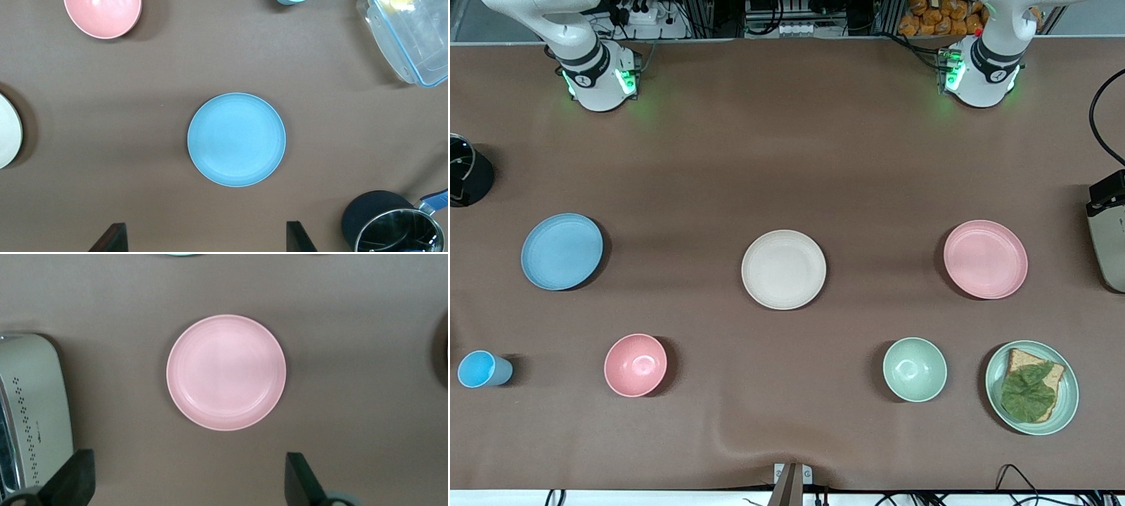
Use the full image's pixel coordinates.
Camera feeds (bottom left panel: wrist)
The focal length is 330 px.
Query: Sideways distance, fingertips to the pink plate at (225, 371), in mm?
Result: right by 34 millimetres
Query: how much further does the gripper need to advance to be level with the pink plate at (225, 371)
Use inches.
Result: 15.4 inches
